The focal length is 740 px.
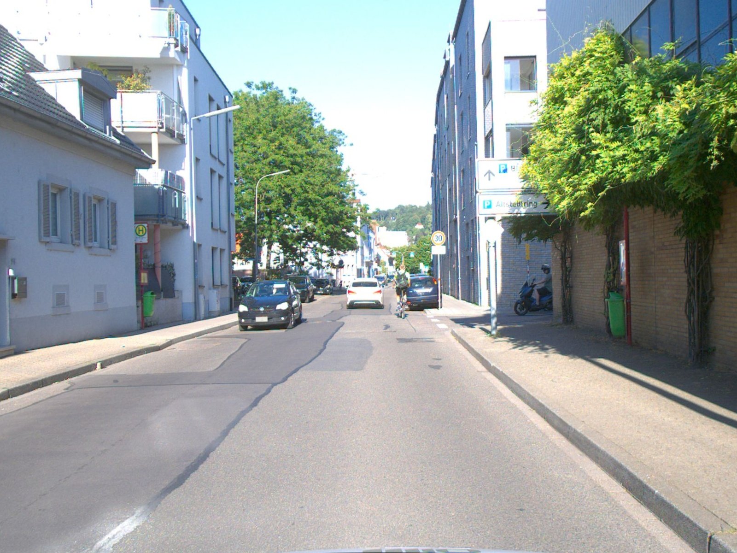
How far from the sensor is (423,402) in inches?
376

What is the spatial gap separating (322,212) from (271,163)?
26.8 feet

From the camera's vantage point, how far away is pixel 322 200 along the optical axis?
55661mm

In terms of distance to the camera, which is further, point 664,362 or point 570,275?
point 570,275

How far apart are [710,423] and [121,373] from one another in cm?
1055

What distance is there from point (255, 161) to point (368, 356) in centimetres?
4328

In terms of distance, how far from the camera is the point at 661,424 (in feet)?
23.3

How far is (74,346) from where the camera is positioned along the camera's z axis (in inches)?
687

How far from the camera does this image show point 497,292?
99.5ft

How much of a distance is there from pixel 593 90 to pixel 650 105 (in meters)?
0.90

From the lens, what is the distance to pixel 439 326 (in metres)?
21.8

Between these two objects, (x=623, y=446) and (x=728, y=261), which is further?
(x=728, y=261)

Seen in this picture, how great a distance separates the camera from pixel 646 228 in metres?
12.8

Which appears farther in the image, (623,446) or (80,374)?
(80,374)

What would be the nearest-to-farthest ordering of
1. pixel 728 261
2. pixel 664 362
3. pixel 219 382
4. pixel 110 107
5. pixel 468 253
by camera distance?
pixel 728 261
pixel 664 362
pixel 219 382
pixel 110 107
pixel 468 253

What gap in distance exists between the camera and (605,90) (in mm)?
8976

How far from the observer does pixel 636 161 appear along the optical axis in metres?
8.49

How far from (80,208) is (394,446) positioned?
1316 cm

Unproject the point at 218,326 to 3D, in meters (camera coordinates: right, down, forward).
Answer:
(-5.05, 1.59, 25.13)

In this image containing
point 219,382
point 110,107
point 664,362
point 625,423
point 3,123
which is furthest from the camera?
point 110,107

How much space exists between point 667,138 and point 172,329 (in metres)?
18.3

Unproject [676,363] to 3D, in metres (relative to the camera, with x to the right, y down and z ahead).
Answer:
(4.41, 1.19, 10.59)

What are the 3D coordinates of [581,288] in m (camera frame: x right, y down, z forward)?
(5.06, 0.27, 17.55)
